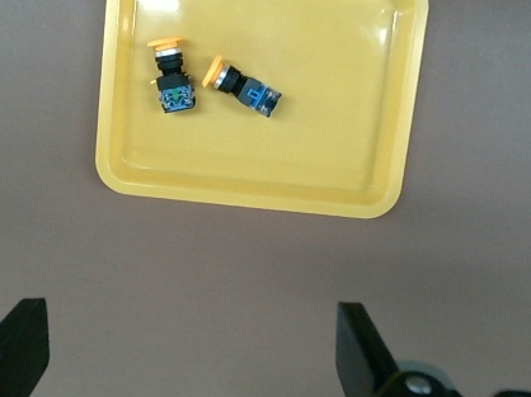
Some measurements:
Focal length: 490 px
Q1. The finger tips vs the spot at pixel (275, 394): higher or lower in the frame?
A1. The finger tips are higher in the frame.

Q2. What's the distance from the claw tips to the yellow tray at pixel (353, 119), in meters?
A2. The Euclidean distance from the gripper fingertips to the yellow tray at pixel (353, 119) is 0.427 m.

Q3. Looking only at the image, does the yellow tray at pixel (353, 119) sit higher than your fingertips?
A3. Yes.

